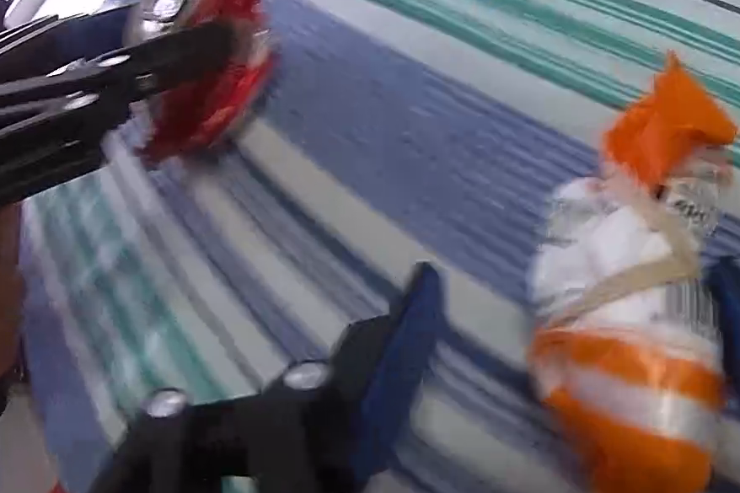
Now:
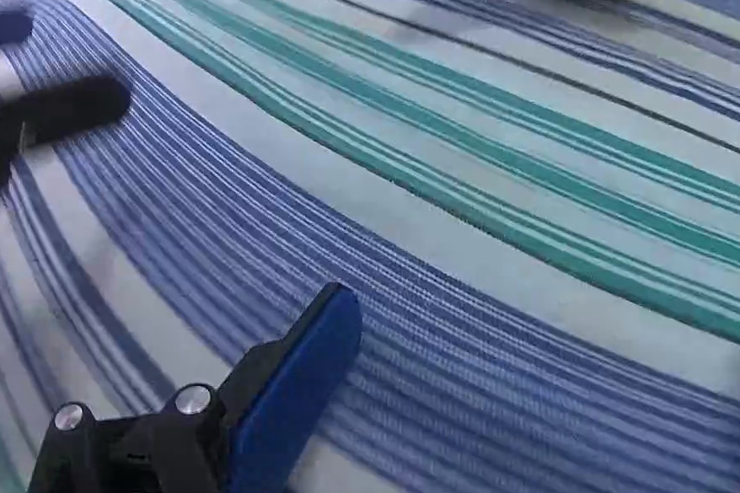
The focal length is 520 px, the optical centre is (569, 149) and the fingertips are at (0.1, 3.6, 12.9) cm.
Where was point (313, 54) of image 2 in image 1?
out of view
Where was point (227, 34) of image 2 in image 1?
out of view
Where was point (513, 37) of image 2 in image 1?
out of view
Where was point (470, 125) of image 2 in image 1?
[680, 58]
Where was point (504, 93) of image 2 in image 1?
[705, 29]
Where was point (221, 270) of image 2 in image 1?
[460, 197]
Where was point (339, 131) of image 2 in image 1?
[557, 66]
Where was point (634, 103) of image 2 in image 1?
out of view
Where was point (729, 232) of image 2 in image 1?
out of view
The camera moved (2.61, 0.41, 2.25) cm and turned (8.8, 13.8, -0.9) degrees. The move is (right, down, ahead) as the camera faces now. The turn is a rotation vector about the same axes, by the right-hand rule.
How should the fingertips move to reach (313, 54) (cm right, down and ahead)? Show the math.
Same point in image 1: out of view, so can't triangulate
Depth ≈ 16.9 cm
Right of the camera ≈ -9.2 cm
Down from the camera ≈ -3.4 cm
Offset = (right, down, depth) − fingertips = (-9.2, -3.4, 16.9) − (0.1, 3.6, 12.9) = (-9.3, -7.0, 4.0) cm
If I closed now, would that point be between the fingertips? no
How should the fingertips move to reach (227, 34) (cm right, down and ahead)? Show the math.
Same point in image 1: out of view, so can't triangulate
Depth ≈ 17.3 cm
Right of the camera ≈ -13.9 cm
Down from the camera ≈ -4.7 cm
Offset = (right, down, depth) − fingertips = (-13.9, -4.7, 17.3) − (0.1, 3.6, 12.9) = (-14.0, -8.3, 4.4) cm
If I closed now, would that point be between the fingertips? no
